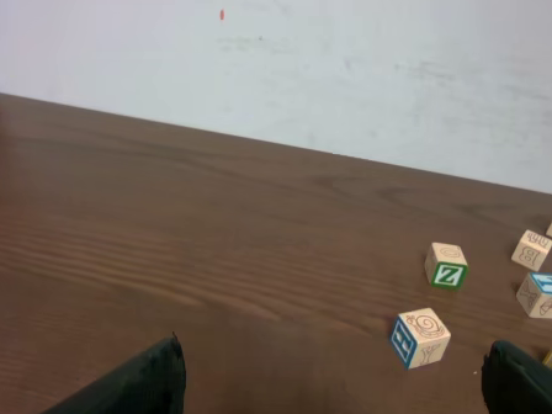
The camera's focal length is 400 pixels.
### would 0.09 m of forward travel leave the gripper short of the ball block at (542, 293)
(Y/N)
Y

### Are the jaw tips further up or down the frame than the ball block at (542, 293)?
down

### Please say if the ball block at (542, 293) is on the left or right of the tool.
right

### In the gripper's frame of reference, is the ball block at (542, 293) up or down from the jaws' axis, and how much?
0.141 m down

